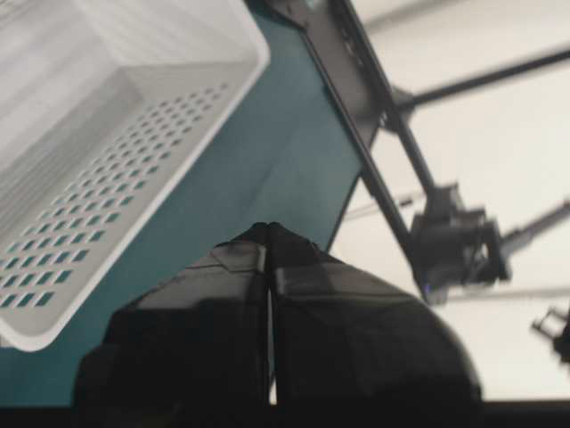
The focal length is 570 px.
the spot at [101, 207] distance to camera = 339 millimetres
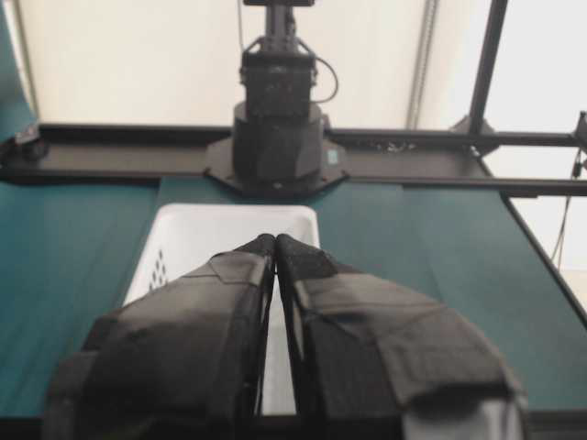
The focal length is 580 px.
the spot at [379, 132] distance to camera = 908 millimetres
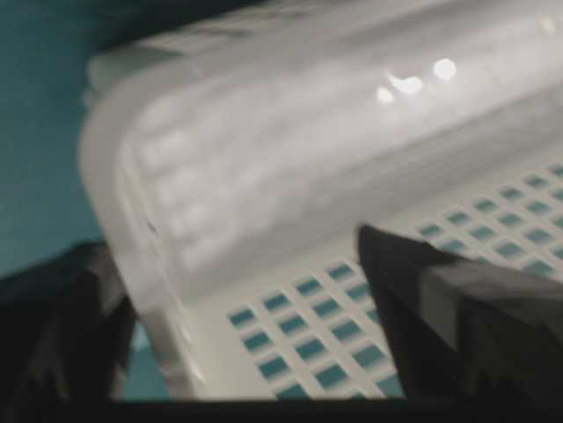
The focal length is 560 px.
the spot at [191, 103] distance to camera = 221 millimetres
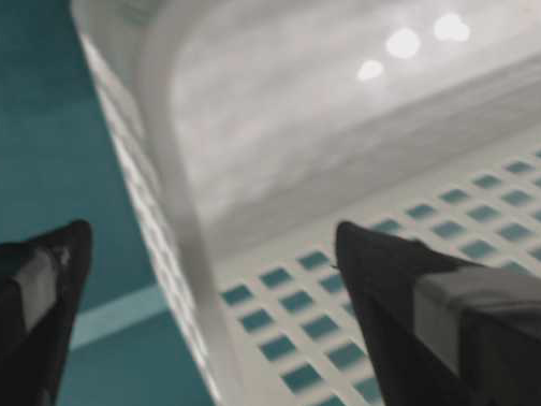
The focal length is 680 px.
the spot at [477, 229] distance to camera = 249 millimetres
